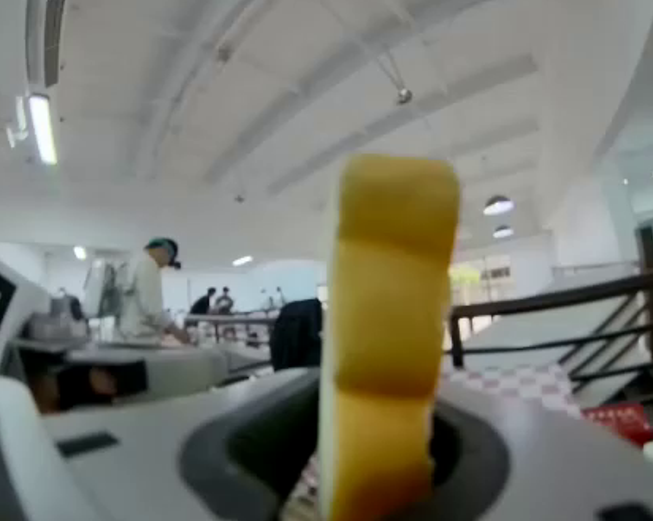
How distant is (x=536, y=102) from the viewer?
98.45 inches

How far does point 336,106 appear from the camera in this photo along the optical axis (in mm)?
2966

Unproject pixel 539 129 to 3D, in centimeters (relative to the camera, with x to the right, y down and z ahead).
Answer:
(371.2, -233.2, 295.4)

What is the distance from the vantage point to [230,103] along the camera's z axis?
8.537 ft

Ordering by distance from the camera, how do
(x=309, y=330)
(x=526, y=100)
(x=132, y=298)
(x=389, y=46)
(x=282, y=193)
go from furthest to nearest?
(x=282, y=193) → (x=526, y=100) → (x=389, y=46) → (x=132, y=298) → (x=309, y=330)

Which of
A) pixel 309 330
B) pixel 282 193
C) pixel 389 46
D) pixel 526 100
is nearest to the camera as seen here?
pixel 309 330

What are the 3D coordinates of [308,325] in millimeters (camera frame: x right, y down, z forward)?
(-104, 366, 1321)

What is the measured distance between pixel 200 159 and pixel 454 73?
155.85 inches

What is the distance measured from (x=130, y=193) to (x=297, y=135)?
3050mm

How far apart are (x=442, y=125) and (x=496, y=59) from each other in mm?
1374

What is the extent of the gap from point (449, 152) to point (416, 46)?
2.463m

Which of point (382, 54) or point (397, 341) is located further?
point (382, 54)

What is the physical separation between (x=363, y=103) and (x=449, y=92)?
1228mm

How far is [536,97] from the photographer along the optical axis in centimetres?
240.0

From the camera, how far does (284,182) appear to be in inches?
189.47

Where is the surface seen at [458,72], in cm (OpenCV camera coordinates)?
(164.1, -240.8, 228.8)

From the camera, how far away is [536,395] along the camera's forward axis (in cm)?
52.1

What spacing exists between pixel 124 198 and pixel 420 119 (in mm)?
4997

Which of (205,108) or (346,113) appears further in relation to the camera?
(346,113)

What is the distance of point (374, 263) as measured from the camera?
0.059 m

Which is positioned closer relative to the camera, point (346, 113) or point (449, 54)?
point (449, 54)

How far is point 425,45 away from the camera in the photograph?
1911mm

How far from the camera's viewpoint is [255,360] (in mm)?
1519
